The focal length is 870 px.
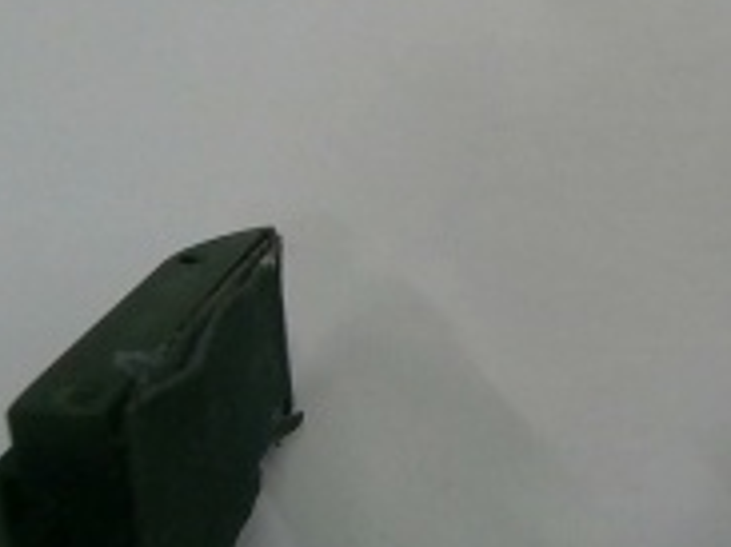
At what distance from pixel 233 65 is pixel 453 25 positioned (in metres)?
0.034

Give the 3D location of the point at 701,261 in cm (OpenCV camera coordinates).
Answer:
(4.5, -0.1, 11.0)

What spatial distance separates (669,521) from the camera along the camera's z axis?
0.098 m

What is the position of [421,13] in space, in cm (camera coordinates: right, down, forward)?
(0.9, -4.1, 13.7)

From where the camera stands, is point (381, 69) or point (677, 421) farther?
point (381, 69)

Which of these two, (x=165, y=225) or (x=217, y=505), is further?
(x=165, y=225)

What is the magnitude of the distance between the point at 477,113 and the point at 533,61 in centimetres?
1.3

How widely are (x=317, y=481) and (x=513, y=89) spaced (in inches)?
2.43

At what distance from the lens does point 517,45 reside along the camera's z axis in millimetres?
130

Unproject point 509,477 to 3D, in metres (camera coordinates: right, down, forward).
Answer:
(0.017, 0.024, 0.104)

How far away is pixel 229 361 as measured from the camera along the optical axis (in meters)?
0.080

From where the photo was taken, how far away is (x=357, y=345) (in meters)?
0.115

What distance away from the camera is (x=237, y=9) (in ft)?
0.470

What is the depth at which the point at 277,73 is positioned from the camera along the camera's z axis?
0.136 meters

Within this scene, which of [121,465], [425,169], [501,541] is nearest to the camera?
[121,465]

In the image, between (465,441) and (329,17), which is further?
(329,17)

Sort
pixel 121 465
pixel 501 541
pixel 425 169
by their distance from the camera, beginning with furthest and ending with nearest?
1. pixel 425 169
2. pixel 501 541
3. pixel 121 465

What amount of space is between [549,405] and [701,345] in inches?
0.82

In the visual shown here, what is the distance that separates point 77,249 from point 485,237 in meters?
0.056

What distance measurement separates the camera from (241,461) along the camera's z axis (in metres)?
0.083

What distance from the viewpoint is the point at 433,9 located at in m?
0.136

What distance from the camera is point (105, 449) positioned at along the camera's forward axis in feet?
0.216

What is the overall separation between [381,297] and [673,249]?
0.039 metres
